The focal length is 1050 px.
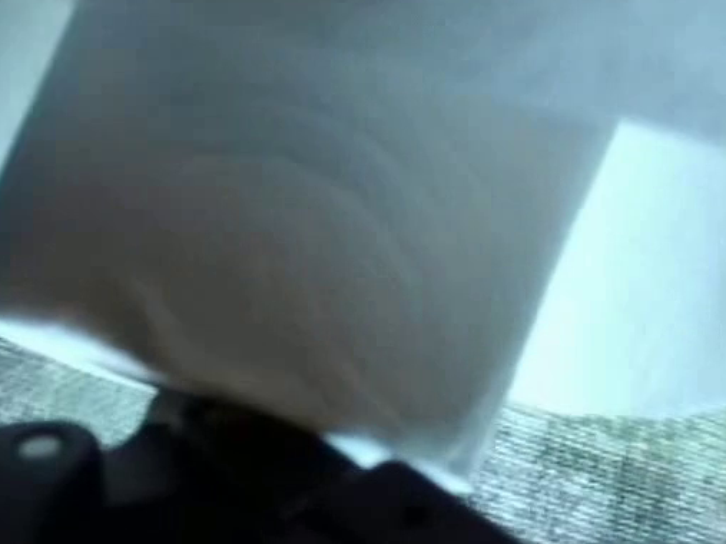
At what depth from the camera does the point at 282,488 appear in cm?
10.4

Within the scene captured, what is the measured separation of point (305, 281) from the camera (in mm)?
117

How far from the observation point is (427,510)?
0.094 m

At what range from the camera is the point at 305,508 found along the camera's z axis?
0.312ft

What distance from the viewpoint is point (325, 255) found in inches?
4.58

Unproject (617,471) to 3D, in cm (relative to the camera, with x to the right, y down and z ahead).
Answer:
(6.9, 5.4, 28.6)

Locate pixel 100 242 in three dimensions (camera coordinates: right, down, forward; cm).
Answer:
(-2.9, -0.3, 11.6)

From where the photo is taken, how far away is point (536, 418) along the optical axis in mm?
282

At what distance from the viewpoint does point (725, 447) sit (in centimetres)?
29.7

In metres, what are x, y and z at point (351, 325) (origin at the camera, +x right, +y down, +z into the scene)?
(-0.001, 0.006, 0.117)

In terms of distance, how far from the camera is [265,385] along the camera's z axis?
0.118 m

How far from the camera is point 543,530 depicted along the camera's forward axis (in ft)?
0.904
